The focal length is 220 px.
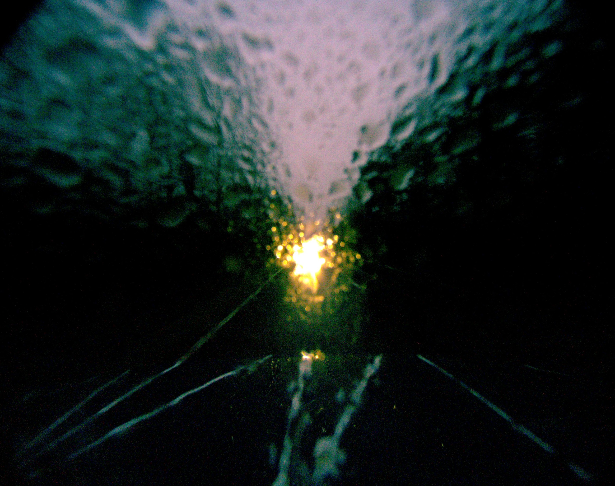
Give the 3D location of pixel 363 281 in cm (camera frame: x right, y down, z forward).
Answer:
(235, 152, 921)

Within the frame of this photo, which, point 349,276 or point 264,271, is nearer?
point 349,276

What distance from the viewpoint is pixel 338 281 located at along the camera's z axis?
8.99m

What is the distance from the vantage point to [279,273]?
12063 mm

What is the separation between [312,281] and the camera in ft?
30.6

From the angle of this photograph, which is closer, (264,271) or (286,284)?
(286,284)

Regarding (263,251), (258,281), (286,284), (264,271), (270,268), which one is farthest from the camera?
(263,251)

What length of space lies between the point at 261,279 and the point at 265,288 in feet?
8.98

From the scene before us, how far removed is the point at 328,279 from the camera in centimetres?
956

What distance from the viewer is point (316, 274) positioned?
1117 centimetres

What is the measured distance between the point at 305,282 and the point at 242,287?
2.57m

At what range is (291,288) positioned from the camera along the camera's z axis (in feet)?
25.7

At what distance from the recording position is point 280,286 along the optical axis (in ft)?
28.3

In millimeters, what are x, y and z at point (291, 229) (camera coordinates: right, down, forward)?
(-6120, -5803, 77336)

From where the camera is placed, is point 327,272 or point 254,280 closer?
point 254,280

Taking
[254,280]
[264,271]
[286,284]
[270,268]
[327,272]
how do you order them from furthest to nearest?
[270,268] → [264,271] → [327,272] → [254,280] → [286,284]

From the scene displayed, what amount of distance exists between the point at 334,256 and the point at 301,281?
15968mm

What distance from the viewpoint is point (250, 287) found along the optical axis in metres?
8.78

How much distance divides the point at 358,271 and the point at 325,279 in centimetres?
320

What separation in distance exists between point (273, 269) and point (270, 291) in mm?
6572

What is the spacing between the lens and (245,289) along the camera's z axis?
8.54m

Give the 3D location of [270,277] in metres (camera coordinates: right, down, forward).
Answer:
(-1.93, 1.63, 10.92)

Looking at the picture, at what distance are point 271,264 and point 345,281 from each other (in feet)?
34.8
